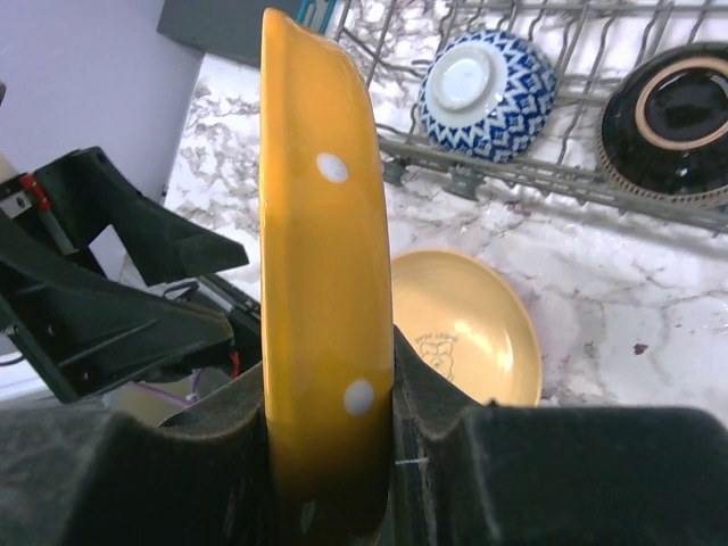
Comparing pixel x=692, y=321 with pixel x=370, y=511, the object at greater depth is pixel x=692, y=321.
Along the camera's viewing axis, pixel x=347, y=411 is 8.4cm out.
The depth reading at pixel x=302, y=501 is 8.3cm.
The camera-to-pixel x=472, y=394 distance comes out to 38.4cm.
